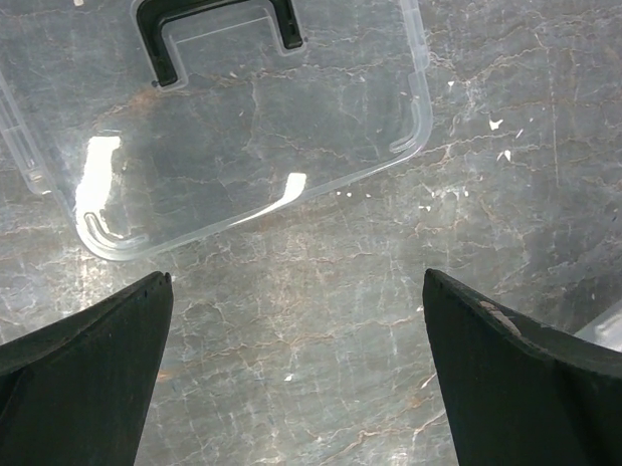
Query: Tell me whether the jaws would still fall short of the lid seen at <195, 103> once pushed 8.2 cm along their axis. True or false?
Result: True
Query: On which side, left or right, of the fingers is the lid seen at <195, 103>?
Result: Left
